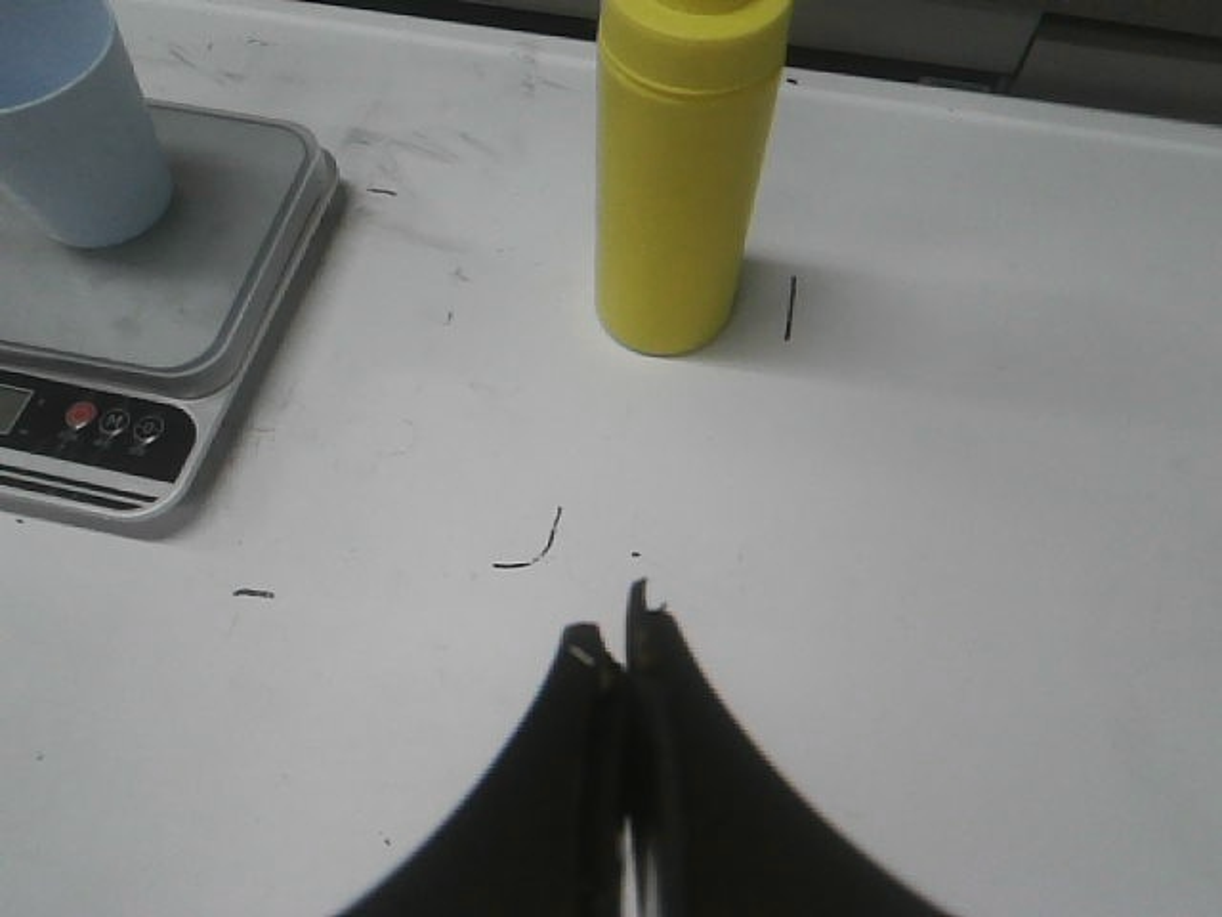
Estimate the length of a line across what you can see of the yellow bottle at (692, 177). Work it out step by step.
True size ≈ 5.8 cm
Endpoints: (599, 176), (757, 178)
Apparent size = √((757 − 599)² + (178 − 176)²) = 158 px
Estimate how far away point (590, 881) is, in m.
0.064
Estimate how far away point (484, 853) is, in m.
0.068
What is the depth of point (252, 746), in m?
0.333
